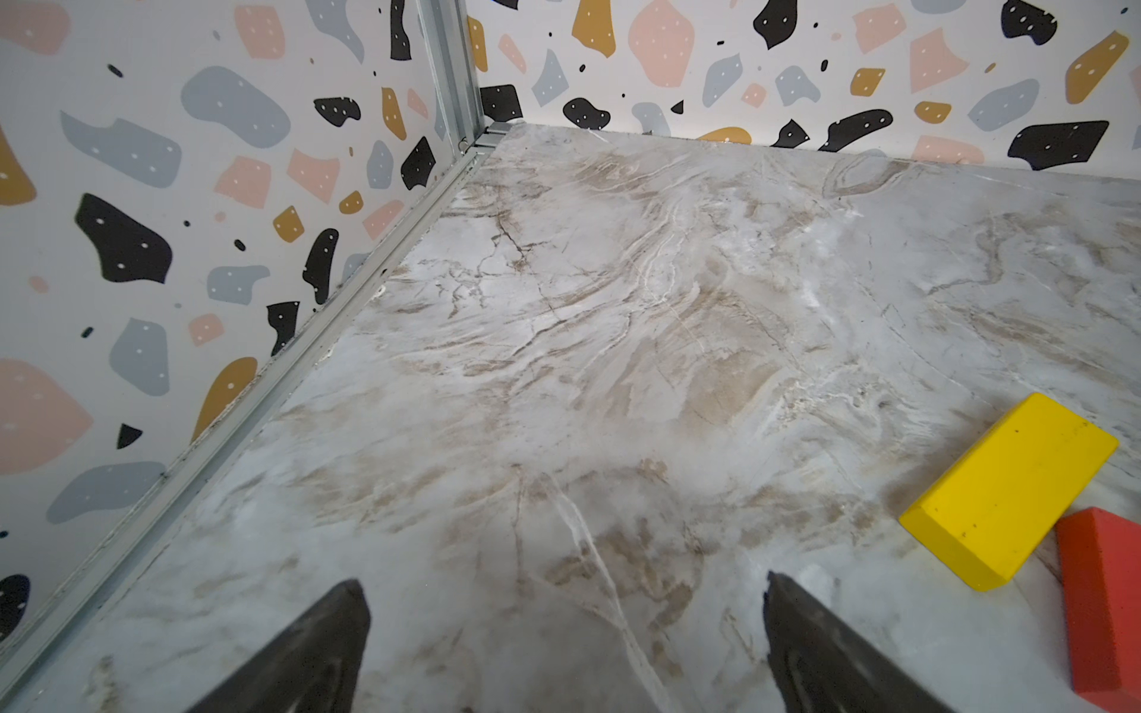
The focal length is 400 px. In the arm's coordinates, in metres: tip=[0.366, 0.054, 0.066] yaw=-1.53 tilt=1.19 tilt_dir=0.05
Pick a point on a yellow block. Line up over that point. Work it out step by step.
Yellow block: pixel (1012, 486)
Spot straight below the gripper: (567, 645)
Gap right in the picture ≈ 0.170 m
Gap up in the picture ≈ 0.044 m
Picture right, in the arm's axes = (cos(yaw), sin(yaw)) = (cos(-1.53), sin(-1.53)) = (0.041, -0.999)
Picture up, in the arm's axes = (-sin(yaw), cos(yaw)) = (0.999, 0.041)
Move = gap right · picture right + gap up · picture up = 0.170 · (0.041, -0.999) + 0.044 · (0.999, 0.041) = (0.051, -0.168) m
Goal = tip + move = (0.366, 0.054) + (0.051, -0.168) = (0.417, -0.114) m
Distance to move = √(0.051² + (-0.168)²) = 0.176 m
Lined up already (within 0.02 m)? 0.176 ≥ 0.02, so no
